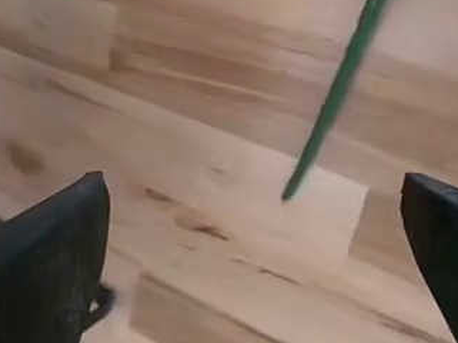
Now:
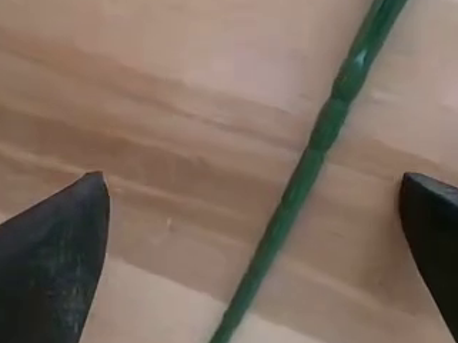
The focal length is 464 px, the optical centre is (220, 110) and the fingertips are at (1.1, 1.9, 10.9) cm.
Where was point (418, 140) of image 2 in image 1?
[413, 54]
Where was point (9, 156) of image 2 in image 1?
[169, 76]
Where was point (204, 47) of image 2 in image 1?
[284, 3]
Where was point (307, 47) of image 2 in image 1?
out of view
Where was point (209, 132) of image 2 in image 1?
[287, 55]
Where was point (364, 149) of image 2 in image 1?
[379, 61]
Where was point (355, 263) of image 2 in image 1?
[373, 132]
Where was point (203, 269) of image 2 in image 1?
[283, 138]
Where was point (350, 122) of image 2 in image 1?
[370, 44]
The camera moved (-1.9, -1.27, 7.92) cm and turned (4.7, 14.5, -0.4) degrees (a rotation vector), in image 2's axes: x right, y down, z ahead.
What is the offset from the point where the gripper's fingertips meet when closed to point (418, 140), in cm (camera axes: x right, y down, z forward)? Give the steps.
Same point in image 1: (413, 54)
Lens distortion: small
Without the rotation = (413, 54) rotated by (-4.7, -14.5, 0.4) degrees = (285, 96)
Parallax in x = 285 - 418 = -133 px
Pixels from centre = 285 - 220 = 65 px
Depth = (focal length * move right - pixels from centre * move ahead) / parallax = (464 * (-1.9) - 65 * 7.92) / (-133) = (-881.6 - 514.8) / (-133) = -1396.4 / (-133) = 10.5 cm
Right of the camera = (x - centre x) * depth / focal length = (418 - 220) * 10.5 / 464 = 4.5 cm
Down from the camera = (y - centre y) * depth / focal length = (140 - 110) * 10.5 / 464 = 0.7 cm
Offset = (right, down, depth) - fingertips = (4.5, 0.7, 10.5) - (1.1, 1.9, 10.9) = (3.4, -1.2, -0.4) cm
Would the fingertips close on that exact spot? maybe
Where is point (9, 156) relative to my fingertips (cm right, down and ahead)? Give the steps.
Same point in image 1: (169, 76)
Lens distortion: small
Without the rotation = (169, 76) rotated by (-4.7, -14.5, 0.4) degrees = (44, 113)
Parallax in y = 113 - 156 = -43 px
Pixels from centre = 113 - 110 = 3 px
Depth = (focal length * move down - pixels from centre * move ahead) / parallax = (464 * (-1.27) - 3 * 7.92) / (-43) = (-589.28 - 23.76) / (-43) = -613.04 / (-43) = 14.3 cm
Right of the camera = (x - centre x) * depth / focal length = (9 - 220) * 14.3 / 464 = -6.5 cm
Down from the camera = (y - centre y) * depth / focal length = (156 - 110) * 14.3 / 464 = 1.4 cm
Offset = (right, down, depth) - fingertips = (-6.5, 1.4, 14.3) - (1.1, 1.9, 10.9) = (-7.6, -0.5, 3.4) cm
Would the fingertips close on that exact spot? no
